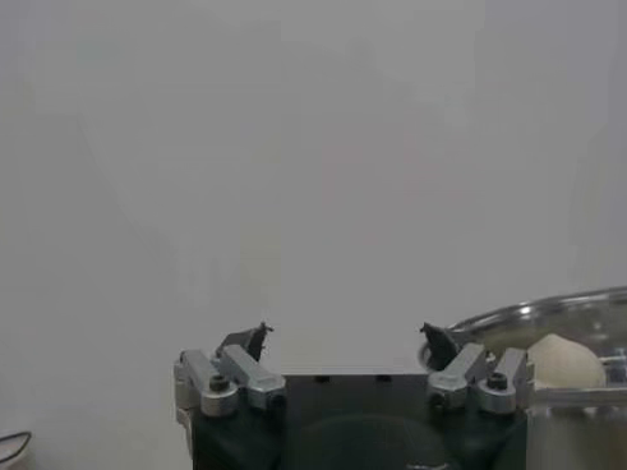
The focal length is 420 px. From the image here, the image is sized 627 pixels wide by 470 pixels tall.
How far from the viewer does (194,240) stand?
2.144 feet

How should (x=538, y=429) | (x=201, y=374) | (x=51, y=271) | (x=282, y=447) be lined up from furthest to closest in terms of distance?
(x=51, y=271) > (x=538, y=429) > (x=201, y=374) > (x=282, y=447)

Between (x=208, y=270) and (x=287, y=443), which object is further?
(x=208, y=270)

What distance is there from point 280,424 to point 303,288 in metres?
0.51

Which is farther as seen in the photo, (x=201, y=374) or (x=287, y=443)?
(x=201, y=374)

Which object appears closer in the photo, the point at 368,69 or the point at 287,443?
the point at 287,443

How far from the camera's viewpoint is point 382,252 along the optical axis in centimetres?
65.3

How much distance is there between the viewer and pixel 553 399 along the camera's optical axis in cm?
24.0

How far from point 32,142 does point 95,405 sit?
416mm

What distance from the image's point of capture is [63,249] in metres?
0.65

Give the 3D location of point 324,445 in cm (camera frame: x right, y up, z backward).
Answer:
(0.4, -6.7, -13.3)

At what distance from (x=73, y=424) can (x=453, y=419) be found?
0.69 meters

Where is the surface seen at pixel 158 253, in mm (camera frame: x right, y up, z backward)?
(-238, -29, -653)

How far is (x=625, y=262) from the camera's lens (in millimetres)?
644

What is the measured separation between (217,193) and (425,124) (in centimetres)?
34.2

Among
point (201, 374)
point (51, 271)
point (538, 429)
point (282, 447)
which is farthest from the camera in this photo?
point (51, 271)

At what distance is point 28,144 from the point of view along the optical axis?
65.2cm

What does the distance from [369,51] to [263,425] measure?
63.4 centimetres

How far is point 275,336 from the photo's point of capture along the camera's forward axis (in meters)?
0.65

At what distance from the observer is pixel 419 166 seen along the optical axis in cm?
65.4

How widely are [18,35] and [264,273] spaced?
1.728 feet

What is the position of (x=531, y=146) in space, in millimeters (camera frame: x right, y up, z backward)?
(346, 140, -653)

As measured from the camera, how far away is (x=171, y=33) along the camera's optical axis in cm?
65.5
